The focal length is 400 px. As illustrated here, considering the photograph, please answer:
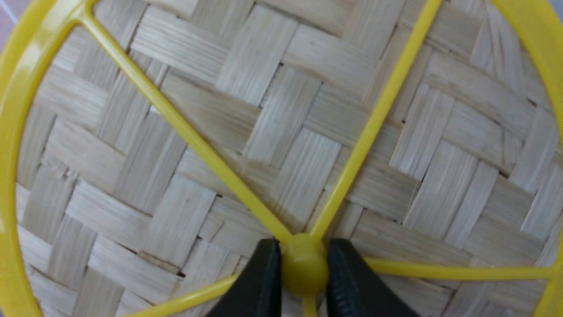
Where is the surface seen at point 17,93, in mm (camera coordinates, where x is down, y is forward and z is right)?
(-23, 126, -86)

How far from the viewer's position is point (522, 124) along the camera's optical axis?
0.123 m

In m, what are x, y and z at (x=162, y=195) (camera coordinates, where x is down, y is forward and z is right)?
(0.009, 0.127, -0.040)

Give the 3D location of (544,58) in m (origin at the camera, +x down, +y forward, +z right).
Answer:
(-0.032, 0.121, 0.077)

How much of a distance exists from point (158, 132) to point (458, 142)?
9.3 cm

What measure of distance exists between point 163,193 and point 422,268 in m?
0.085

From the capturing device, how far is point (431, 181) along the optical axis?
0.406 feet

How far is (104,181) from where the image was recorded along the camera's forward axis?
0.128m

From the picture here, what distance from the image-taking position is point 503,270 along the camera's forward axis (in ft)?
0.426

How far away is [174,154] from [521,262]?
0.384 ft

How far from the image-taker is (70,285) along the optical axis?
5.20 inches

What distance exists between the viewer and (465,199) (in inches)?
4.92

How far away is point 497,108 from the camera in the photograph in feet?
0.401

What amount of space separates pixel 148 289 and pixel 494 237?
0.365 ft

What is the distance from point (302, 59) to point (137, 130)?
0.184ft

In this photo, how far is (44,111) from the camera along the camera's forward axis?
0.420 feet

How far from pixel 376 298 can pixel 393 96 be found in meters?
0.063

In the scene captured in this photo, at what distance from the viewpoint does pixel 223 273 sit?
0.411 ft
